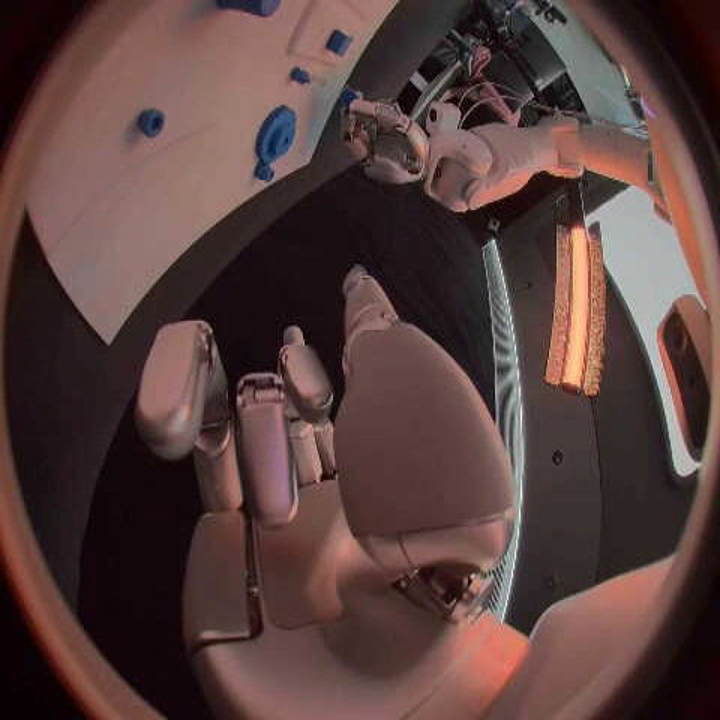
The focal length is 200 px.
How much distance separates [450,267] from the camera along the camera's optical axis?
58.51 inches

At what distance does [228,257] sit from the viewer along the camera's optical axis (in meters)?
0.271

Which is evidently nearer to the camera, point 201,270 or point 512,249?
point 201,270

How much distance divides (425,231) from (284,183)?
1.480m

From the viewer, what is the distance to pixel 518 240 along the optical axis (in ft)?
5.414

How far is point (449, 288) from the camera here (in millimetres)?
1354

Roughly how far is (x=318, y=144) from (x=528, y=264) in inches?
83.03

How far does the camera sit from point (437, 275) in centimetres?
132.2

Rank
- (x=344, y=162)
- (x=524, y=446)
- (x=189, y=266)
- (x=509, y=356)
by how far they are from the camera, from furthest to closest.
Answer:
(x=509, y=356)
(x=524, y=446)
(x=344, y=162)
(x=189, y=266)

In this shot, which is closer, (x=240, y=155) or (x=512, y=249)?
(x=240, y=155)

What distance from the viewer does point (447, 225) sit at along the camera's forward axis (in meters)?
1.788

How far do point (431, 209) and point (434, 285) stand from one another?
3.078ft

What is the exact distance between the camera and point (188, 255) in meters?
0.178

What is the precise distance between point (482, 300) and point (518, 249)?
744 millimetres

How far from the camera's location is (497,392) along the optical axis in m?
1.292

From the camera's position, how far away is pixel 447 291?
52.27 inches

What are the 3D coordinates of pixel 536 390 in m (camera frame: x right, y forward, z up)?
(1.221, 1.029, -0.165)

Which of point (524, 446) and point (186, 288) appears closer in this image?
point (186, 288)

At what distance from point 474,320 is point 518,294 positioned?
579 mm

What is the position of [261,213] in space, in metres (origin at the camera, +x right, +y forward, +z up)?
(-0.154, 0.288, 0.197)

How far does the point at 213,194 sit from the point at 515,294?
2.132 meters

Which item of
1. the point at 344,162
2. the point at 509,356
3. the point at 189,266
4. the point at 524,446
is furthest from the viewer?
the point at 509,356

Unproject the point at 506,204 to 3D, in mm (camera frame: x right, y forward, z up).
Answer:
(1827, 1754, 1491)
